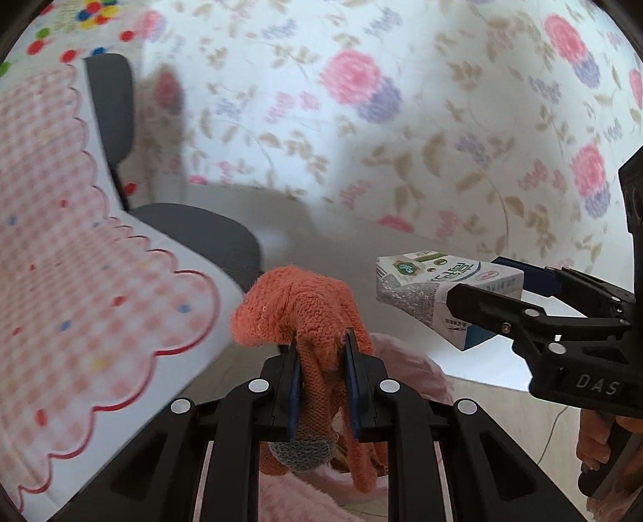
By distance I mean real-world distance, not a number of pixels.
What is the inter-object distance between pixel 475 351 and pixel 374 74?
0.70 meters

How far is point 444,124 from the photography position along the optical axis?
1.166 feet

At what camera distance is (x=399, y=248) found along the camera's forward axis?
1.678 ft

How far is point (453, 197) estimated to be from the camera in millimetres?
417

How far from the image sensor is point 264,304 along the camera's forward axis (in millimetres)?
121

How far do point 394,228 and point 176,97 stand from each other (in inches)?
24.69

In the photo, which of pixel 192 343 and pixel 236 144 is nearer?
pixel 192 343

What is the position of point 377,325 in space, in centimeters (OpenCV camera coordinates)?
(14.7, 16.8, 64.8)

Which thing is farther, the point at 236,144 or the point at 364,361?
the point at 236,144

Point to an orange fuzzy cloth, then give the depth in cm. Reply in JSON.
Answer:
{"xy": [303, 310], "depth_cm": 11.1}

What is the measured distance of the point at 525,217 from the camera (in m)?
0.38

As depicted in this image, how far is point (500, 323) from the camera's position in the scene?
3.49 inches

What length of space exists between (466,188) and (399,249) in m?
0.19

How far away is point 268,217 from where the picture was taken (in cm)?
58.7

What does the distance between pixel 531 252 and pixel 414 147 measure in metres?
0.33

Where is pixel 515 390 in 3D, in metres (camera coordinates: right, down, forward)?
(0.680, 0.443, 0.616)

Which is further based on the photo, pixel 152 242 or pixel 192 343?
pixel 152 242

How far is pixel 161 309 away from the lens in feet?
0.64
